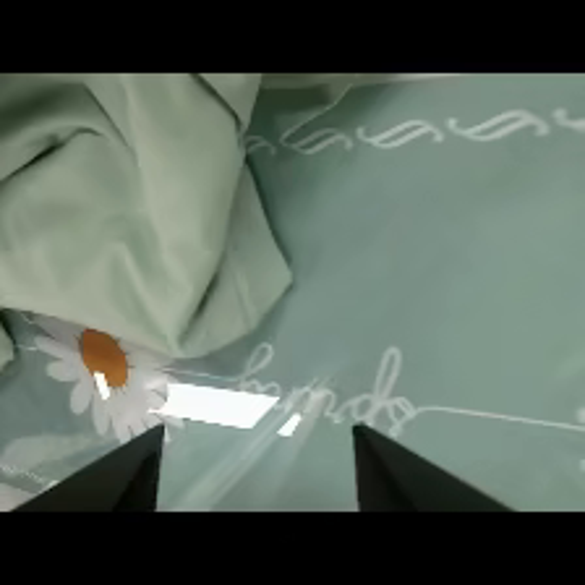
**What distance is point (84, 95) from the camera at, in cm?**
Estimated at 28.5 centimeters.

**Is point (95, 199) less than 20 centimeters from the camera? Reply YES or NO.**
NO.

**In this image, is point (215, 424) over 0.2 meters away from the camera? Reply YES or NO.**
YES.

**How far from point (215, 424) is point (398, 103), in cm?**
Estimated: 20.4 centimeters.

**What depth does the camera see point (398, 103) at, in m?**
I'd say 0.227 meters.

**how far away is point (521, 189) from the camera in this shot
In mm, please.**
Looks like 217 millimeters.

